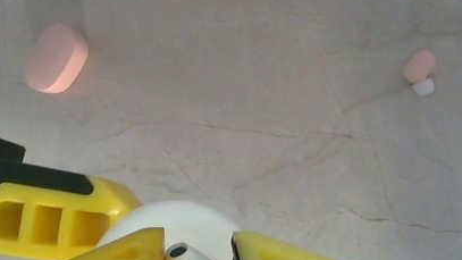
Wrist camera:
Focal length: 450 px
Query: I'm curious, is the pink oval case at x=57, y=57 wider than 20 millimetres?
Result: Yes.
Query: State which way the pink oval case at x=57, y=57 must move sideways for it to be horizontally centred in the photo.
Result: Right.
